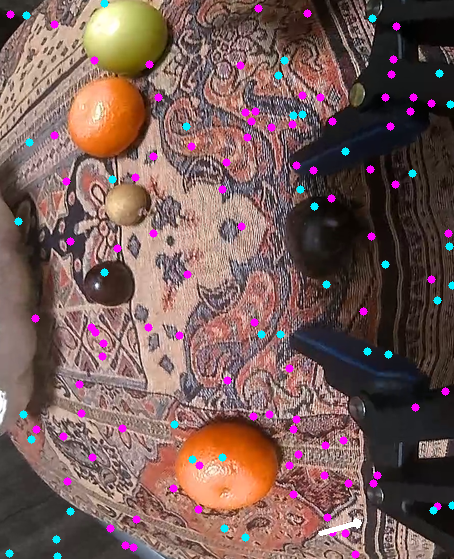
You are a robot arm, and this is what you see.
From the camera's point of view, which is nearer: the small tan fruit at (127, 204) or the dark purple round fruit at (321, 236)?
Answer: dark purple round fruit
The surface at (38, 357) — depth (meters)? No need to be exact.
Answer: 0.24
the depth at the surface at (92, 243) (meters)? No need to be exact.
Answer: 0.19
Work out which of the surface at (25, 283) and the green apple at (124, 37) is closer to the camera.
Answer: green apple at (124, 37)
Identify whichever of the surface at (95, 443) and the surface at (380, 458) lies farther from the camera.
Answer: surface at (95, 443)
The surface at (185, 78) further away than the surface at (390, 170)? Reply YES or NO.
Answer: YES
